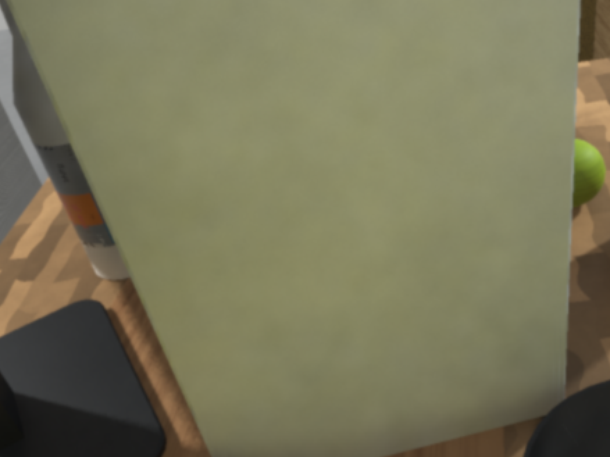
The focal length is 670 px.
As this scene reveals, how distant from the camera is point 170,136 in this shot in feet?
0.963

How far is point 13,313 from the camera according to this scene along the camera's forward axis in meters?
0.653

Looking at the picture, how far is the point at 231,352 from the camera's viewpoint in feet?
1.211

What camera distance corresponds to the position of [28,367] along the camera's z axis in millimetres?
565

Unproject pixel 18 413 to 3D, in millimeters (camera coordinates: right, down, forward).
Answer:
(-221, 143, 524)

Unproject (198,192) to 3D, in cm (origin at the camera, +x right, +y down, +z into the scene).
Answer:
(-4.9, -1.7, 31.1)

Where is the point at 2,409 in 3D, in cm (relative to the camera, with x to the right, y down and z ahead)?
(-21.6, 12.9, 48.3)

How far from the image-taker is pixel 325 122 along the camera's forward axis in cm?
30.1

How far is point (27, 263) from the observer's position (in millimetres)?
721

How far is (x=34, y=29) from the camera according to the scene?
10.27 inches

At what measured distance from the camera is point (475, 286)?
0.368m

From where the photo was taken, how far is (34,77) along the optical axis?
1.797ft
